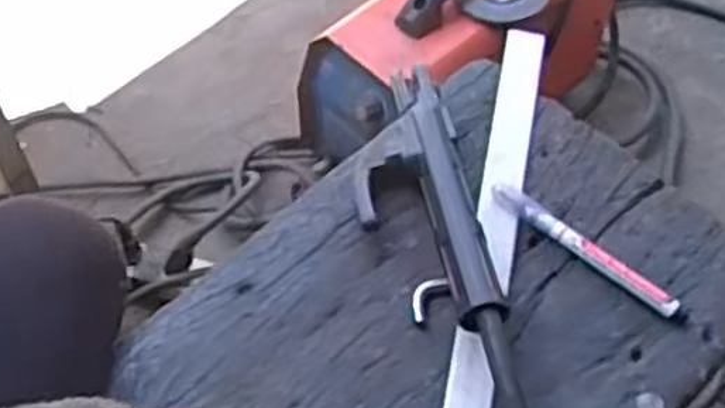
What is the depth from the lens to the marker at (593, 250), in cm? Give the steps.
Edges: (495, 188), (680, 316)
Real size across the line of sight ≈ 13.8 cm
Size in the image = √((680 - 495)² + (316 - 188)²) = 225 px
Focal length ≈ 970 px
Depth = focal length × real size / size in the image = 970 × 13.8 / 225 = 59.5 cm
